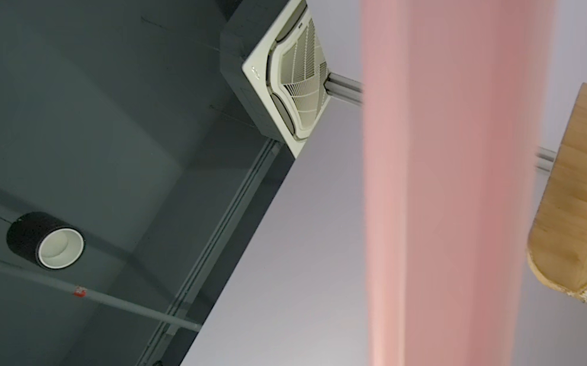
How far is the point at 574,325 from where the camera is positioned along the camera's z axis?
504mm

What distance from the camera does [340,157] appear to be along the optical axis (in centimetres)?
77.3

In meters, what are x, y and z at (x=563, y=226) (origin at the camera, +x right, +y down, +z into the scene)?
(0.225, 0.031, 0.289)

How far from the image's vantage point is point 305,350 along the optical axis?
0.65 meters

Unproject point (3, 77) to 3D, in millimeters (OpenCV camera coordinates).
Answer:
(-1132, -368, 2131)

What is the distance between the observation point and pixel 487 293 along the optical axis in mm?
45

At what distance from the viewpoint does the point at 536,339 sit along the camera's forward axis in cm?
51.8

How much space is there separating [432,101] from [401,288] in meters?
0.02

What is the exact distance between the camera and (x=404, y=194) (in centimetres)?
4.7

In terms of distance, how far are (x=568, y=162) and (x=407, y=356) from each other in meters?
0.35

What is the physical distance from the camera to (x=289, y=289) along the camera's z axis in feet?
2.30

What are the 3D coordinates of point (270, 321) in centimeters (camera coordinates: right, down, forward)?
(-3.5, 22.3, 68.8)

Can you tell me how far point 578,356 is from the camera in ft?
1.59

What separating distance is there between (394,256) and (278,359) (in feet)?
2.18

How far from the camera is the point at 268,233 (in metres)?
0.76
